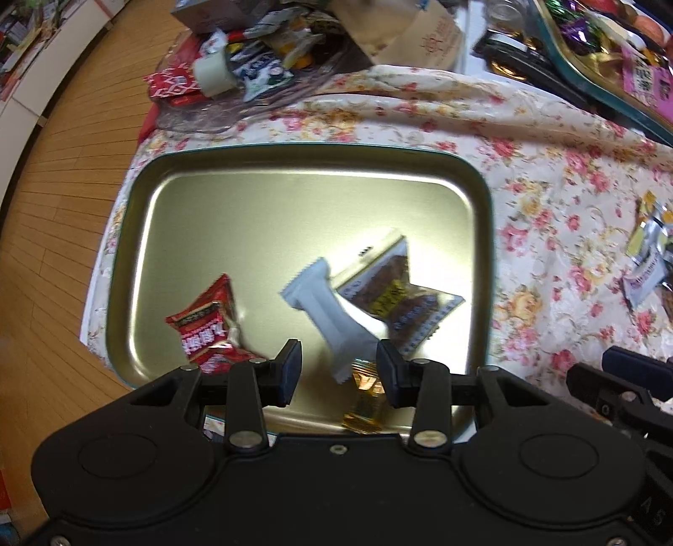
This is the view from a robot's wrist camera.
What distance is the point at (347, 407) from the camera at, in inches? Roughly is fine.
8 in.
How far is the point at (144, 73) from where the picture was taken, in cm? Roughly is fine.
78 cm.
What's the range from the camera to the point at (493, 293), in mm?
188 mm.
